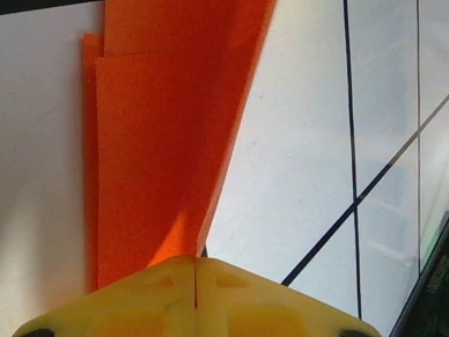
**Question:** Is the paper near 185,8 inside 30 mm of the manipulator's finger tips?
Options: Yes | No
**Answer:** No

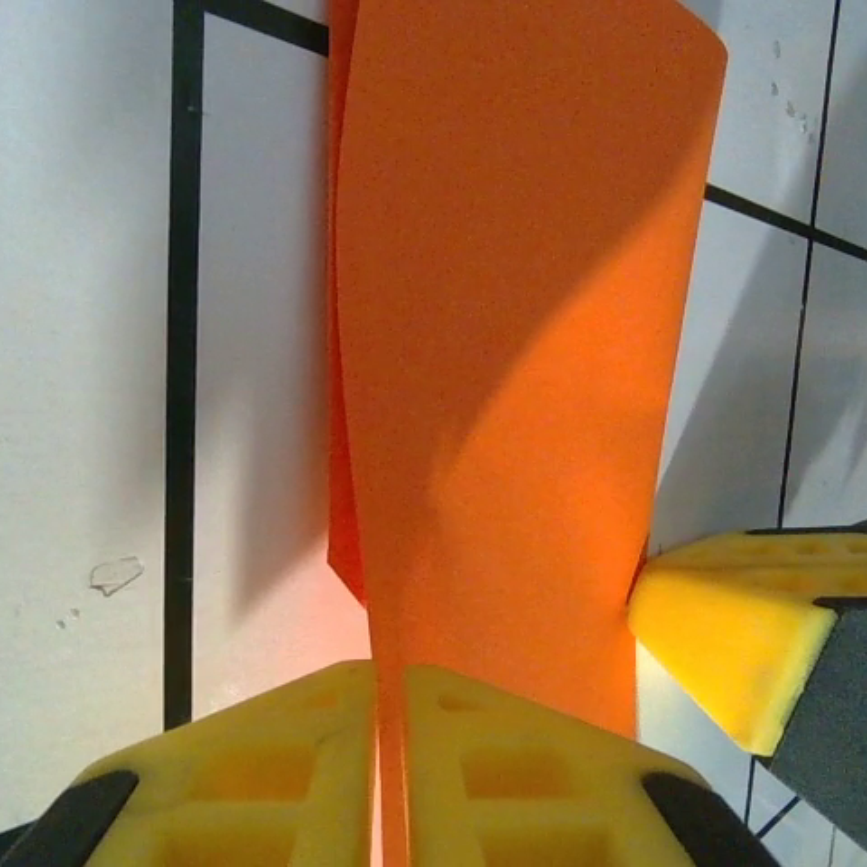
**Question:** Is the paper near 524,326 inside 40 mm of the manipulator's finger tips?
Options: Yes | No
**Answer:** No

